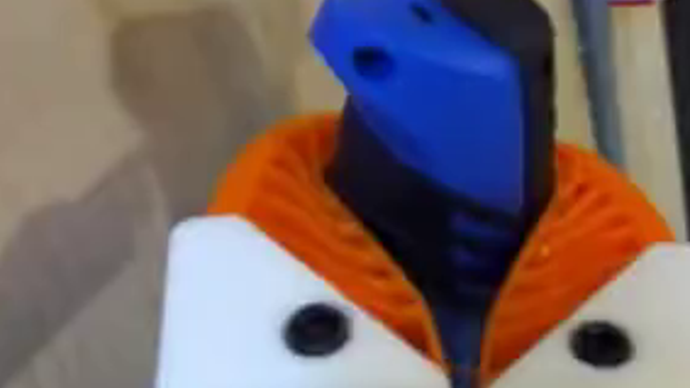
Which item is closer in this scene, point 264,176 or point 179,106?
point 264,176

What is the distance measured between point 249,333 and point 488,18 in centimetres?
7.0

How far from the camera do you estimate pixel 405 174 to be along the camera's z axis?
0.557 ft

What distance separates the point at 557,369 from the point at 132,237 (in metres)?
0.115

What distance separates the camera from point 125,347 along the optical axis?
0.216 m

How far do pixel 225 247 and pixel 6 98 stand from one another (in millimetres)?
60

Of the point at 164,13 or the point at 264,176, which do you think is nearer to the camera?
the point at 264,176

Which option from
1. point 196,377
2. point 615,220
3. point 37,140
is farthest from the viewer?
point 37,140

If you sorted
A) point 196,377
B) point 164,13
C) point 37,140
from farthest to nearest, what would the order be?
point 164,13, point 37,140, point 196,377

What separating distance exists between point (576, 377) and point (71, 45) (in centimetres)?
12.7

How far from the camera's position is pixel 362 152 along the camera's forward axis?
17.2 cm

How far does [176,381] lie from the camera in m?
0.136

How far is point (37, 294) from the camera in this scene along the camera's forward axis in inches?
7.77

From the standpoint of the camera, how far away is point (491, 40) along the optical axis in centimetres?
16.1

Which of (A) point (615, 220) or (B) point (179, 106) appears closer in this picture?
(A) point (615, 220)

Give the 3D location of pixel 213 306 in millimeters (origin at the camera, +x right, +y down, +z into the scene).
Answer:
(-20, 18, 148)

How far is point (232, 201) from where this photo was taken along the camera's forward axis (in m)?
0.175

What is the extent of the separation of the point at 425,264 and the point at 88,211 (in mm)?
79

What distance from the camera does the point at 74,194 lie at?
0.201m

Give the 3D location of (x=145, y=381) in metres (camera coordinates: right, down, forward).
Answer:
(-0.046, 0.043, 0.222)

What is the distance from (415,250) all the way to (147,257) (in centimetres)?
7.3

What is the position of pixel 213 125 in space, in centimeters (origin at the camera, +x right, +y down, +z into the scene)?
(-3.2, -1.7, 22.8)

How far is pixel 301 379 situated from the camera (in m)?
0.136
